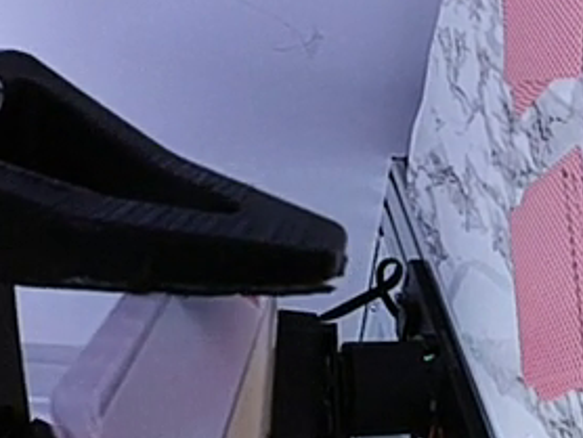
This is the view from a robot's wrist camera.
Of the two, the point at <217, 49> and the point at <548, 248>, the one nearest the camera is the point at <548, 248>.
The estimated distance from the point at <181, 78> to the point at <374, 296> is 23.2 centimetres.
Along the camera's viewing axis, the point at <76, 139> is 11.6 centimetres out.
From the camera's viewpoint, the closer of the point at <187, 89> and the point at <173, 422> is the point at <173, 422>.
The scene depth at the point at <181, 78> is 55.8 centimetres.
